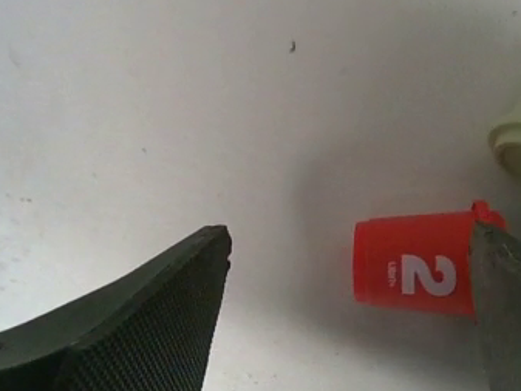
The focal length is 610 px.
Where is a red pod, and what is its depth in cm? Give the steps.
Location: (408, 258)
Edges: (422, 309), (431, 215)
Apparent size = sqrt((431 - 422)**2 + (309 - 215)**2) = 94 px
Real size ~ 2.6 cm
Depth = focal length * real size / apparent size = 610 * 2.6 / 94 = 16.9 cm
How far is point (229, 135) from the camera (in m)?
0.194
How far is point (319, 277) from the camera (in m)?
0.190
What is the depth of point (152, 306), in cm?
9.8
